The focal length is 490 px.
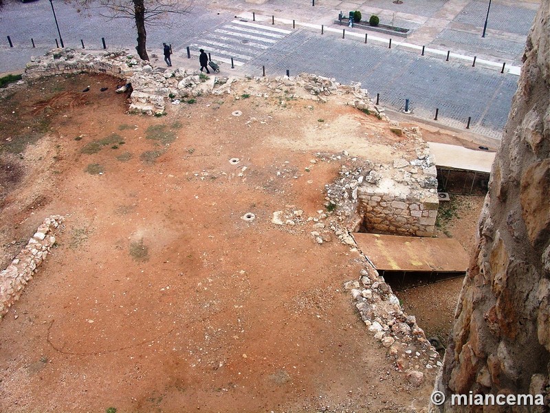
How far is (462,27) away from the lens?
1048 inches

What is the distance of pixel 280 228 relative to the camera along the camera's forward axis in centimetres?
1260

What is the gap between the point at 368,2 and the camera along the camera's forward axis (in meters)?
30.4

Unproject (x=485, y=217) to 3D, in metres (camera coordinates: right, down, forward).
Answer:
(1.84, 0.10, 4.30)

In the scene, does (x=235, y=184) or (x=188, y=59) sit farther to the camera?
(x=188, y=59)

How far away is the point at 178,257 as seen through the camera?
11.9 m

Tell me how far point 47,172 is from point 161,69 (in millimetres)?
7650

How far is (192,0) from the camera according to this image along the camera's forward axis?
3106cm

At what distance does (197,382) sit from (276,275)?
3.05 m

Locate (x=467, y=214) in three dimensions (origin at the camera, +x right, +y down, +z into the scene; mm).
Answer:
(6122, 251, 15594)

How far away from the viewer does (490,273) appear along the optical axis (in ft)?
12.8

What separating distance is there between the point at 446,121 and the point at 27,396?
17136 millimetres

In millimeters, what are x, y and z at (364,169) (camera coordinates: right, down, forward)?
(2600, -1066, 14234)

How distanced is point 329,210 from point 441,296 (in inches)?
143

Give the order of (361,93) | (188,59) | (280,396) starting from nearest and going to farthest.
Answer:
(280,396)
(361,93)
(188,59)

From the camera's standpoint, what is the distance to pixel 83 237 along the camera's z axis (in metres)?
12.6

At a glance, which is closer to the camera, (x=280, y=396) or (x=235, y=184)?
(x=280, y=396)

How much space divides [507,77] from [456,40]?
4.30m

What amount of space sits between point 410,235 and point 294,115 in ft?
18.9

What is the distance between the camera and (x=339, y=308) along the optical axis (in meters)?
10.6

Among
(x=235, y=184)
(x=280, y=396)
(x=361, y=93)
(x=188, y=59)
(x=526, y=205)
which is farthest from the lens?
(x=188, y=59)

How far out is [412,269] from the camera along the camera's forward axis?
12227mm

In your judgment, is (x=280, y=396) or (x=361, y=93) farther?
(x=361, y=93)
